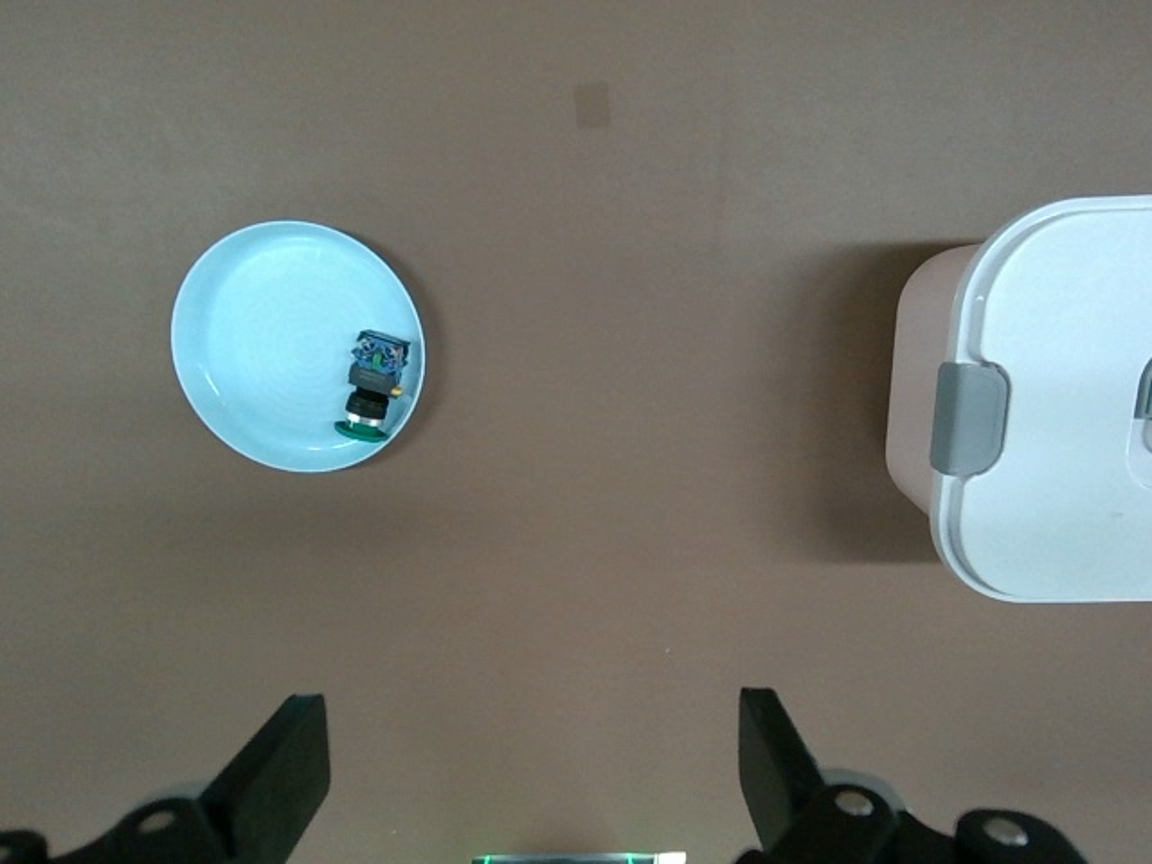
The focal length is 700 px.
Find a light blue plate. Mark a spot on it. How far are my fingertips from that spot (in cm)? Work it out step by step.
Where the fingertips would meet: pixel (537, 703), depth ≈ 16.4 cm
Light blue plate: pixel (274, 305), depth ≈ 51.6 cm
Ahead = object depth − fingertip depth = 51.6 − 16.4 = 35.2 cm
Right of the fingertips ≈ -21.8 cm
Down from the fingertips ≈ -16.2 cm
Total distance = √(ahead² + right² + down²) = √(35.2² + (-21.8)² + (-16.2)²) = 44.5 cm
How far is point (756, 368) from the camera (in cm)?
53.4
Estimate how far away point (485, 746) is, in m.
0.612
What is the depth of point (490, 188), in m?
0.500
